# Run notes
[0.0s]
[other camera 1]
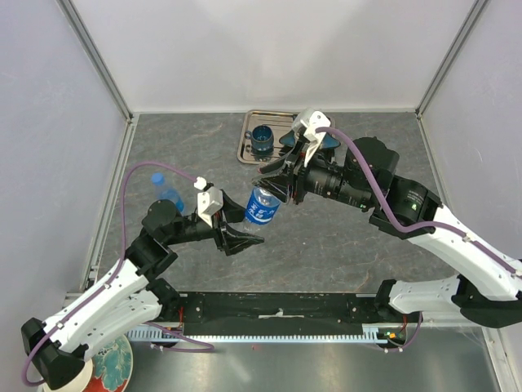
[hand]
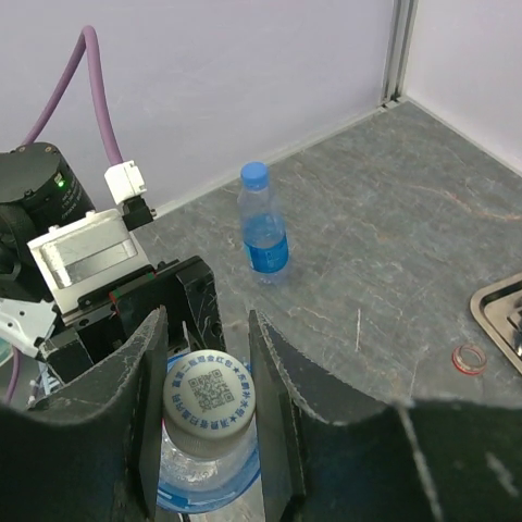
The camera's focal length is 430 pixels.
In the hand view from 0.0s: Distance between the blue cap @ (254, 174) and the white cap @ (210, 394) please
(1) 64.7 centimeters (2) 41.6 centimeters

2

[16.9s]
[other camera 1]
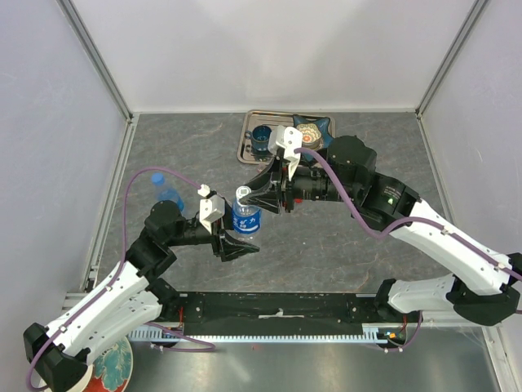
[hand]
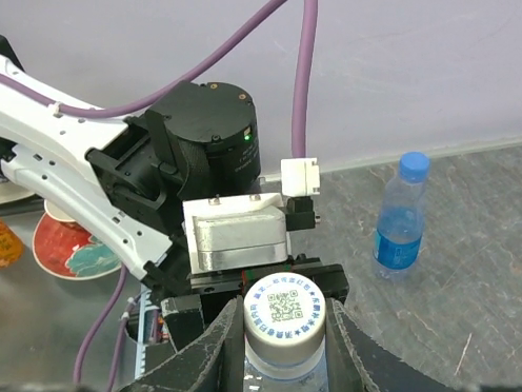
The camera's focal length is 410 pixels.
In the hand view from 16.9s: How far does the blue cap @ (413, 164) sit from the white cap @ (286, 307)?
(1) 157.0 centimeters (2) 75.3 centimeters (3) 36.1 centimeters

3

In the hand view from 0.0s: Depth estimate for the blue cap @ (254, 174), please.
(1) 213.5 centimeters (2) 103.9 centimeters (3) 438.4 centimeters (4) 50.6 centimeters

4

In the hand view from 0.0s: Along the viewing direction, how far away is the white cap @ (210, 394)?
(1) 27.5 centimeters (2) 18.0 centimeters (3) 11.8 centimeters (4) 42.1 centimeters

3

